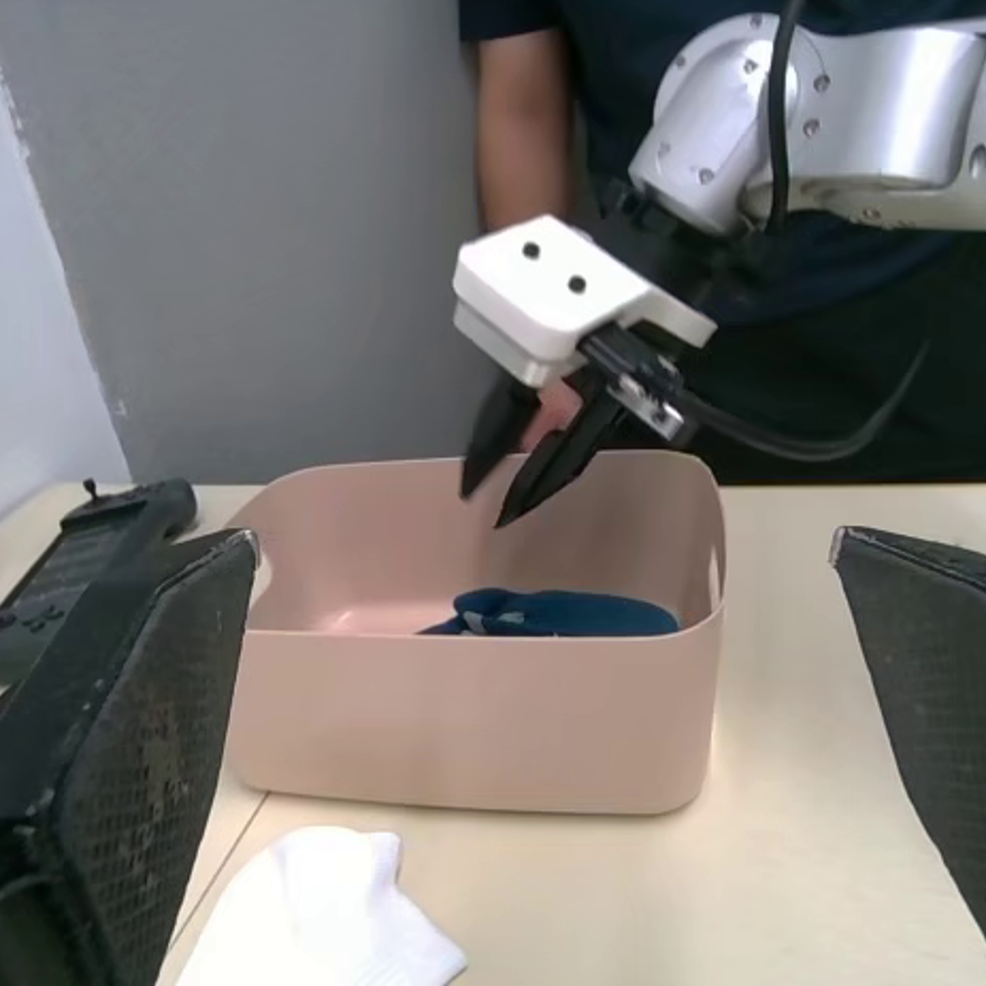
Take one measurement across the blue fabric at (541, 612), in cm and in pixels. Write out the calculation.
Physical size ≈ 9.6 cm
Edges: (456, 612), (667, 612)
Size in the image = 667 − 456 = 211 px
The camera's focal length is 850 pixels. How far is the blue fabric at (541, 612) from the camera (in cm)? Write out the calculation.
Distance from the camera = focal length × physical size ÷ size in the image = 850 × 9.6 ÷ 211 = 38.7 cm
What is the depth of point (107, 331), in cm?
80.2
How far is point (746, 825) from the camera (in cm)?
32.3
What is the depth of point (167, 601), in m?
0.07
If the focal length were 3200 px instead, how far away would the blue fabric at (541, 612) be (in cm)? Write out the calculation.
Distance from the camera = focal length × physical size ÷ size in the image = 3200 × 9.6 ÷ 211 = 145.6 cm
